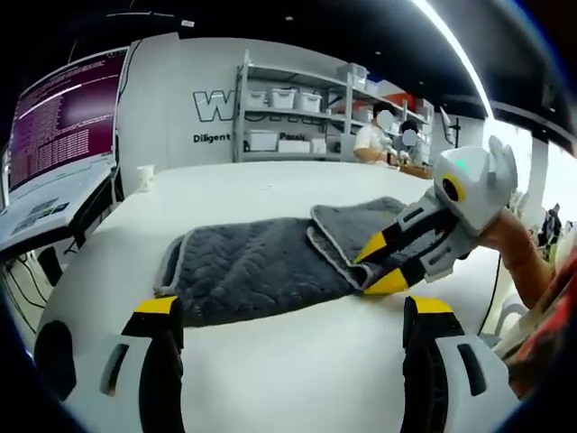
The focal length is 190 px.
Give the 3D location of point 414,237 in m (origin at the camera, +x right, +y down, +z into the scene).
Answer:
(0.142, 0.025, 0.190)

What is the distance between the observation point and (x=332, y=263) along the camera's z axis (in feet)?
0.73

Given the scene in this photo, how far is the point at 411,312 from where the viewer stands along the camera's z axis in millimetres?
83

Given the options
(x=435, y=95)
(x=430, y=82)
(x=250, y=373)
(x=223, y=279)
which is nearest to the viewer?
(x=250, y=373)

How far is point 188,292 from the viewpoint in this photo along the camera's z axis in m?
0.15

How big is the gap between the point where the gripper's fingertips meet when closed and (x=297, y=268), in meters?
0.09

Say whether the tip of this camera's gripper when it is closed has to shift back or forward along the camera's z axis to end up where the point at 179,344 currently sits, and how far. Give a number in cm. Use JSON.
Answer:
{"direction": "back", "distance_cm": 5.5}

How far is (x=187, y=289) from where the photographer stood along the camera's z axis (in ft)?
0.52

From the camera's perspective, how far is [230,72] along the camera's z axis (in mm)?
2062

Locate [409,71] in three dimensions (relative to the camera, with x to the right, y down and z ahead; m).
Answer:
(2.413, -2.975, 2.502)

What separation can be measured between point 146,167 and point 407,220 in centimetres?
71.0

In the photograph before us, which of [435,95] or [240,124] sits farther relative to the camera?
[435,95]

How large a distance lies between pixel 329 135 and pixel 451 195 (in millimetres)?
3265

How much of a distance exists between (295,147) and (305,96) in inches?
29.14

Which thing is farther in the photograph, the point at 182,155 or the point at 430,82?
the point at 430,82

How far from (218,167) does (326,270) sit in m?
0.91

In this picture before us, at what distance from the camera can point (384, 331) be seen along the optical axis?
0.14 meters

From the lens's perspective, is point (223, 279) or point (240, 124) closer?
point (223, 279)

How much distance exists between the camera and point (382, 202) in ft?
1.26

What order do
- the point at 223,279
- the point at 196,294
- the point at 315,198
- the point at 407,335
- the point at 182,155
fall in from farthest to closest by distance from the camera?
the point at 182,155 > the point at 315,198 > the point at 223,279 > the point at 196,294 > the point at 407,335

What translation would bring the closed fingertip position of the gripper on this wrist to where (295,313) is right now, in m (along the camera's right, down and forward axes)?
(0.005, 0.044, 0.045)

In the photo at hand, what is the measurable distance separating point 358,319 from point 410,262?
7.7 centimetres

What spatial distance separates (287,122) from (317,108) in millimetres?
652

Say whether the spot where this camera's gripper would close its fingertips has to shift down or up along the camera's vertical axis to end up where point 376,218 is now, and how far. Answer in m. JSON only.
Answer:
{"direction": "up", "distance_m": 0.046}

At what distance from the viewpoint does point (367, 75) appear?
3.03 metres

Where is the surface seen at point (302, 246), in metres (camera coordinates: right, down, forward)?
(0.013, 0.040, 0.254)

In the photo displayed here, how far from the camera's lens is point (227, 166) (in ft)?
3.15
